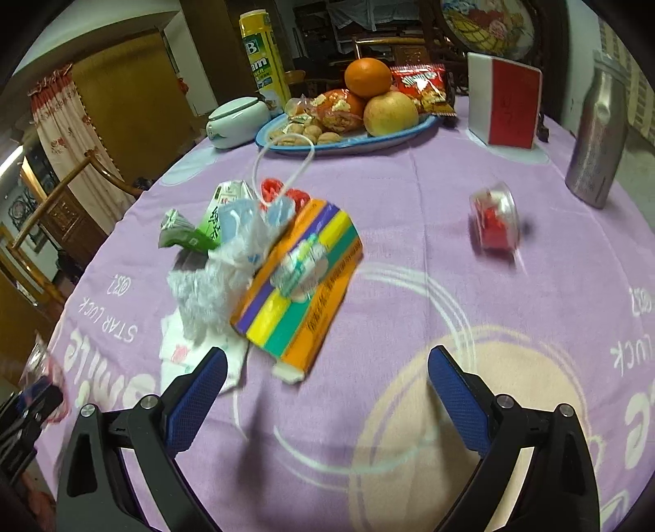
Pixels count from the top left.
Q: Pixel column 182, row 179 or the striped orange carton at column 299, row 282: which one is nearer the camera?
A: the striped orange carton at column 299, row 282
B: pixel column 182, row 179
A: A
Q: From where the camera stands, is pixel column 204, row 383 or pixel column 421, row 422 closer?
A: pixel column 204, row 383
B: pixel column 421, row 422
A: A
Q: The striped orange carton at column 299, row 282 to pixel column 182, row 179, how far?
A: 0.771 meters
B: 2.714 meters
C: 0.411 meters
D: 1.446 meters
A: C
